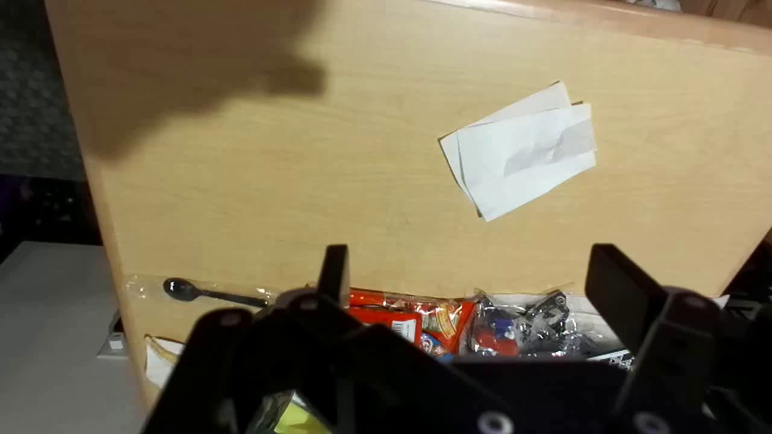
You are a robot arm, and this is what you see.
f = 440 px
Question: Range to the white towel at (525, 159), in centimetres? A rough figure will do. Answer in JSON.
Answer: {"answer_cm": 53}

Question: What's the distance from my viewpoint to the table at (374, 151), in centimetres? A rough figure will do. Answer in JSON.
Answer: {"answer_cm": 51}

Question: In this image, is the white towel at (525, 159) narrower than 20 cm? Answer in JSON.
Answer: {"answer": true}

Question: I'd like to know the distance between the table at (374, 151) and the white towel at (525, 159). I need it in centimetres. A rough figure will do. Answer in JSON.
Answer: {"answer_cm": 18}

